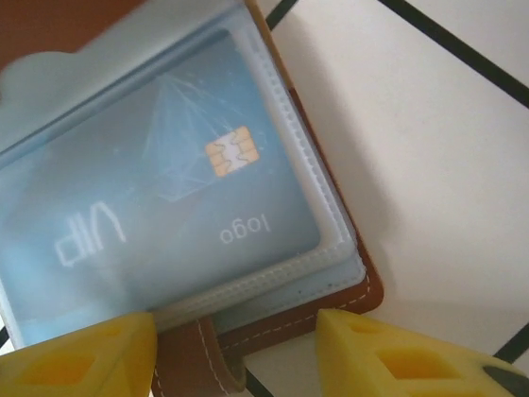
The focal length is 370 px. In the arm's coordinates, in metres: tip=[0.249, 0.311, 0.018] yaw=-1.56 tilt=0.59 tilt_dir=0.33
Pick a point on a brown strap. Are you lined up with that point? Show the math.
Brown strap: at (194, 375)
Where the gripper would land: (234, 330)
Gap right in the picture ≈ -0.009 m
Gap up in the picture ≈ -0.010 m
Picture right, in the arm's axes = (cos(yaw), sin(yaw)) = (cos(-1.56), sin(-1.56)) = (0.011, -1.000)
Picture up, in the arm's axes = (-sin(yaw), cos(yaw)) = (1.000, 0.011)
Move = gap right * picture right + gap up * picture up = -0.009 * (0.011, -1.000) + (-0.010) * (1.000, 0.011) = (-0.010, 0.009) m
New position = tip + move = (0.249, 0.311) + (-0.010, 0.009) = (0.239, 0.320) m
Distance to move = sqrt((-0.010)^2 + 0.009^2) = 0.013 m
Lined up (within 0.02 m)? 0.013 < 0.02, so yes
